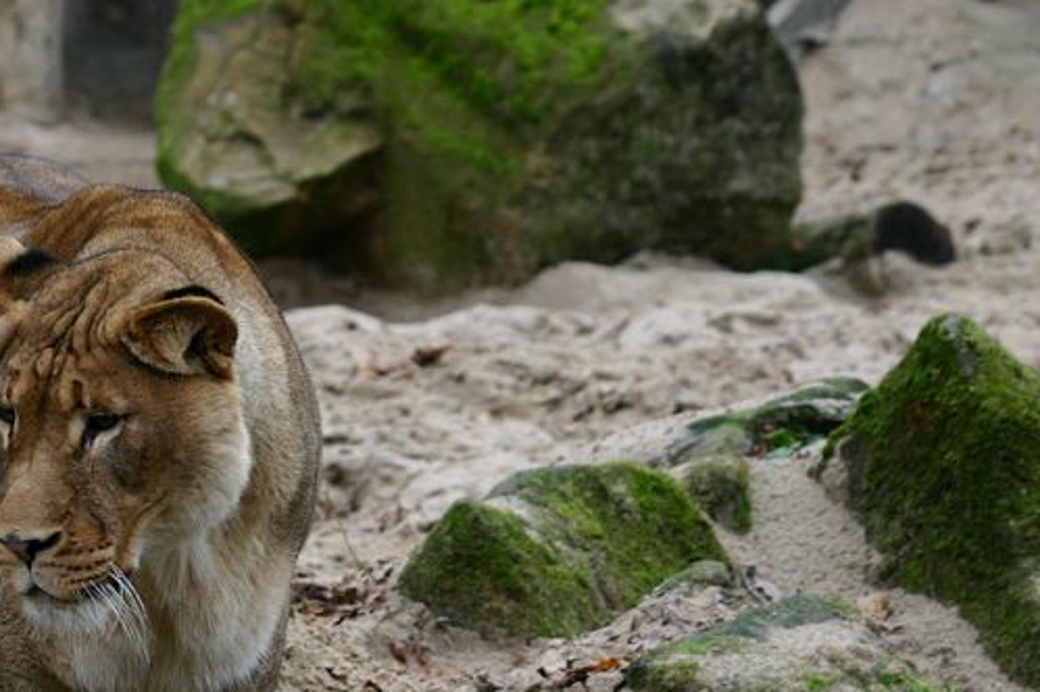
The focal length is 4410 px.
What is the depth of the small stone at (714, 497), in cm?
1651.6
